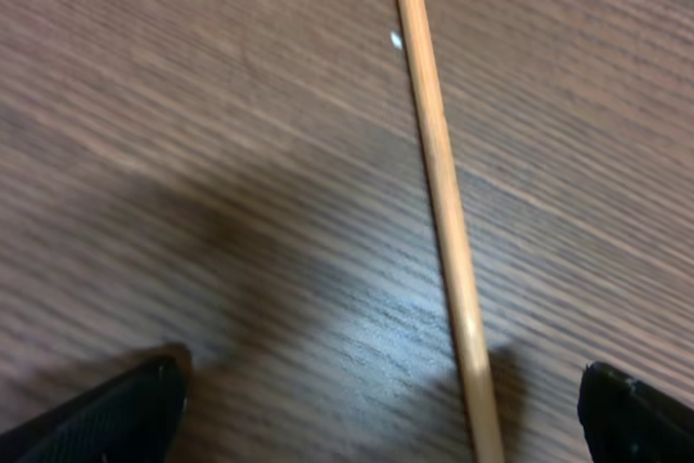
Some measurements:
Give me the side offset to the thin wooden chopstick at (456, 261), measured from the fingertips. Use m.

0.021 right

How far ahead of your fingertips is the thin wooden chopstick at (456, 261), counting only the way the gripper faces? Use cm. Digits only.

3.0

